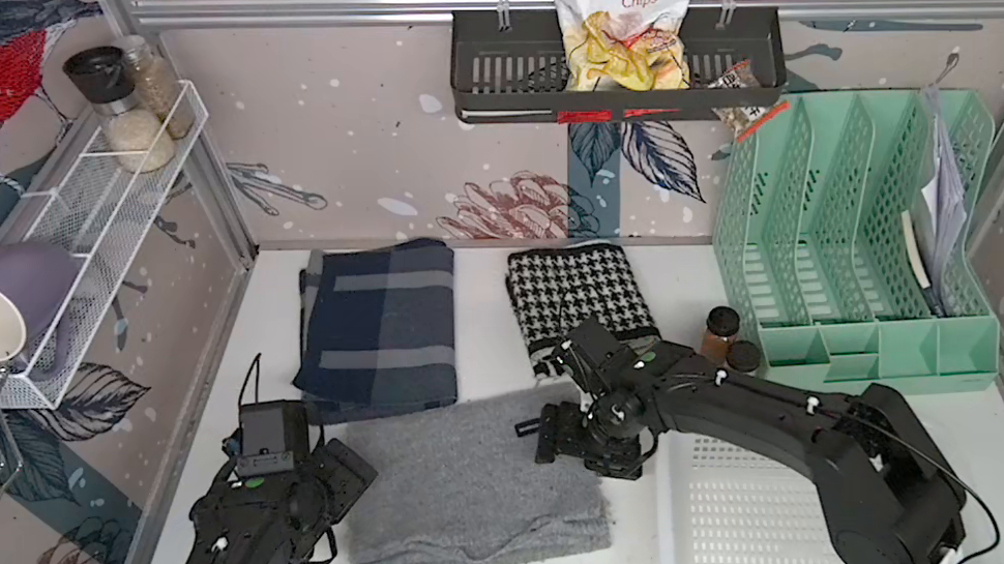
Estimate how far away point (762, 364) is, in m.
0.972
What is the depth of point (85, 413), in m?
0.895
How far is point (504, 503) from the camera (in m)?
0.900
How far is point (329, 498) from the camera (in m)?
0.781
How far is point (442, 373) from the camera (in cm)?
105.4
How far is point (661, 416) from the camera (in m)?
0.708
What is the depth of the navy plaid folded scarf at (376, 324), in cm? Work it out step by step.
Edge pixels: (298, 324), (454, 324)
Actual size: about 23.0 cm
Apparent size = 454 - 298 = 156 px
Focal length: about 750 px
Distance = focal length * actual size / apparent size = 750 * 23.0 / 156 = 110.6 cm
